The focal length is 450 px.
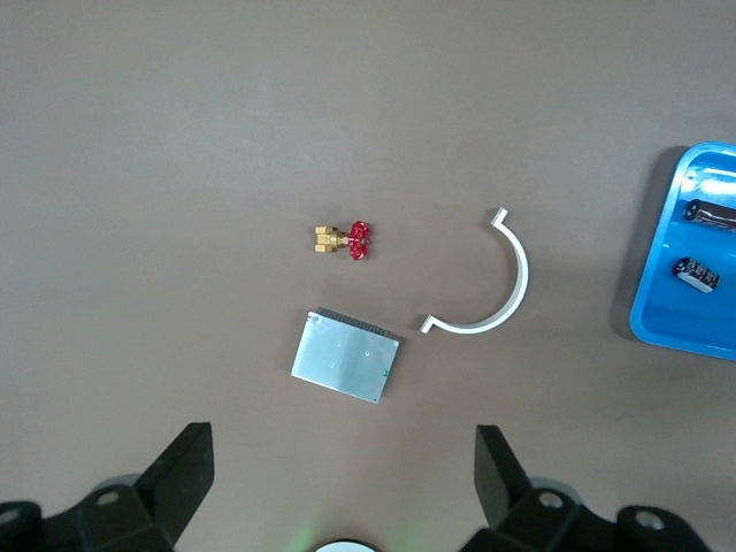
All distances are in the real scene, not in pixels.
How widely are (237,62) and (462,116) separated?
0.31 m

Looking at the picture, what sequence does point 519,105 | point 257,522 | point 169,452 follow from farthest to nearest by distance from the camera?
point 257,522 > point 519,105 > point 169,452

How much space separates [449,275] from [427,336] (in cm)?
9.4

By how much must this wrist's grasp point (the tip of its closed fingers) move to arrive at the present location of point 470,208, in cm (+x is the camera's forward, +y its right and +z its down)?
(44.1, 14.5, -16.0)

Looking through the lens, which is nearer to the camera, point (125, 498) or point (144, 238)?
point (125, 498)

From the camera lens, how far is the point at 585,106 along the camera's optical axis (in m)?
0.57

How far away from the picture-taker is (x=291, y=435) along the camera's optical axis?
0.69 meters

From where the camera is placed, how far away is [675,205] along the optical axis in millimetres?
579

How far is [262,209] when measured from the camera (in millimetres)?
627

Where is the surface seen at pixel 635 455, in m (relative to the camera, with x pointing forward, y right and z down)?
(0.654, 0.390, 0.259)

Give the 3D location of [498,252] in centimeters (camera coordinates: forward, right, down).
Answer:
(61.3, 17.5, -3.9)

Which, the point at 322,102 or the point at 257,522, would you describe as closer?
the point at 322,102

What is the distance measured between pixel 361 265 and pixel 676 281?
0.43m

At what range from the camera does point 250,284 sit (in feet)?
2.13

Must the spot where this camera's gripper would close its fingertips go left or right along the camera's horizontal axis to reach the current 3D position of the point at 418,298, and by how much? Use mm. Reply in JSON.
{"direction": "right", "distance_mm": 76}

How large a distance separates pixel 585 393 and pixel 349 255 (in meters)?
0.40

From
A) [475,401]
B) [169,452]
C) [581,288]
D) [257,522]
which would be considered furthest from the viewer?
[257,522]

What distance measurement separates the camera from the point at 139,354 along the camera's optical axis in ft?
2.24

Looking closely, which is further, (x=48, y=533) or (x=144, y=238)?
(x=144, y=238)

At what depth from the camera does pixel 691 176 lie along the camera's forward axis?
0.57m

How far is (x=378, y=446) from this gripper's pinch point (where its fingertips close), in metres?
0.55

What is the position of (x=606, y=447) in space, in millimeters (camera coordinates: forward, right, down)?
(655, 348, 247)

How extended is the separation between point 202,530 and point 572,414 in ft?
2.03

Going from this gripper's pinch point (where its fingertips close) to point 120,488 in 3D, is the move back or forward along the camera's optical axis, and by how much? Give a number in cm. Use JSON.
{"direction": "back", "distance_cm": 5.4}

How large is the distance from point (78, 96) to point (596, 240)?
0.74 m

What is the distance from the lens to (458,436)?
2.194ft

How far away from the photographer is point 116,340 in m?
0.68
